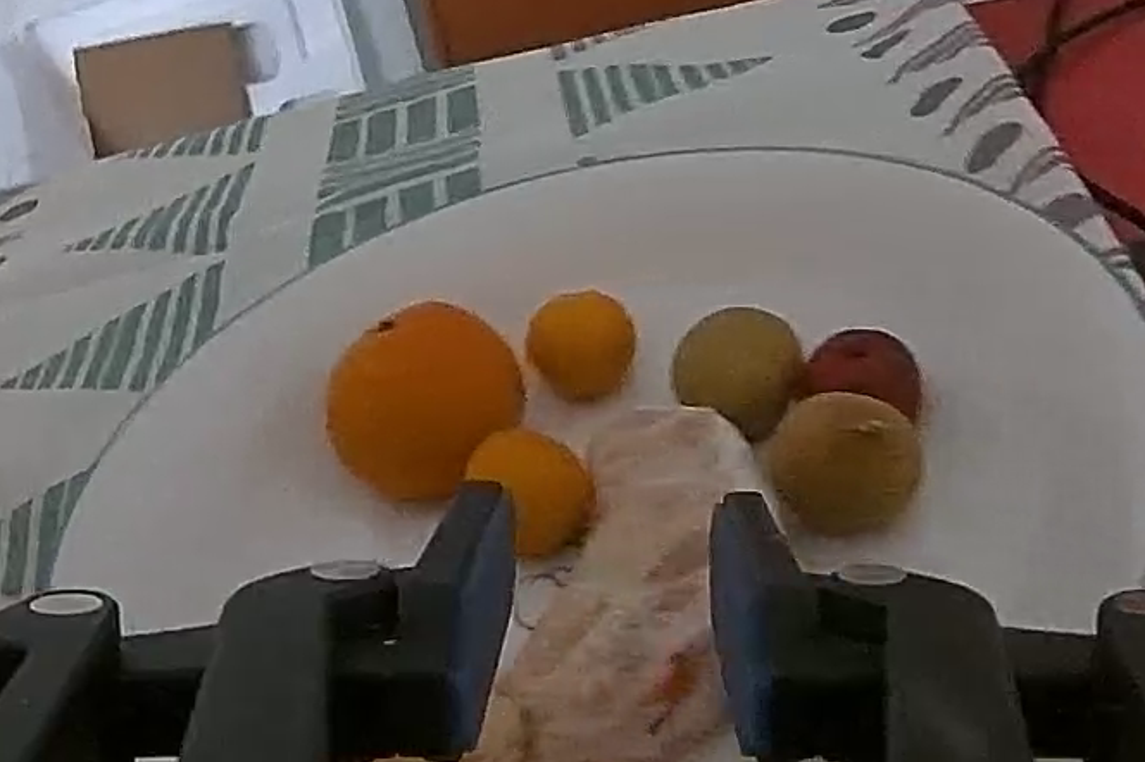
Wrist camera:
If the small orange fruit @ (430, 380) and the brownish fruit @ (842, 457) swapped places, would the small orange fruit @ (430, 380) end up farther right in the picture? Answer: yes
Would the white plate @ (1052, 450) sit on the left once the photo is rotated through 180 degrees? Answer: yes
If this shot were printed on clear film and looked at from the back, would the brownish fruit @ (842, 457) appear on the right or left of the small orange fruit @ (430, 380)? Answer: left
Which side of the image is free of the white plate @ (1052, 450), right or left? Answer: left
